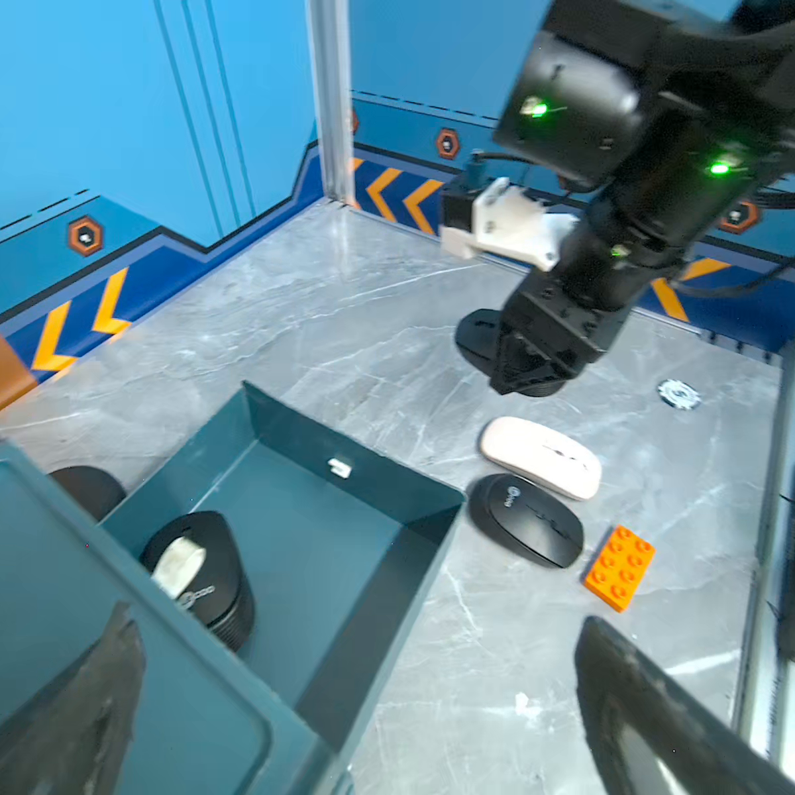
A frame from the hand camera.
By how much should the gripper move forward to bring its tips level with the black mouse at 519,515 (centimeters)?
23.4 cm
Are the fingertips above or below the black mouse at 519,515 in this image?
below
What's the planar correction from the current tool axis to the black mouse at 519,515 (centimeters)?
13.5 cm right, 17.5 cm down
